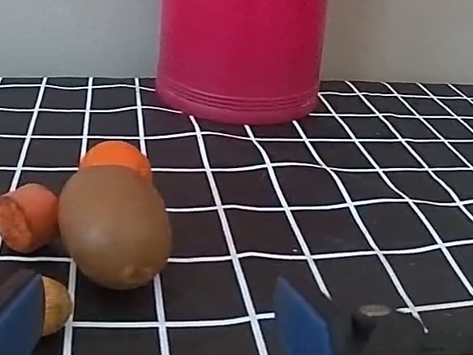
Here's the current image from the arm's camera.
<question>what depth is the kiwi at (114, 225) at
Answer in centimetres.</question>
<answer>The camera is 24.8 cm from the kiwi at (114, 225).</answer>
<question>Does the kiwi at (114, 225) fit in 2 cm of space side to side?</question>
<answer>No</answer>
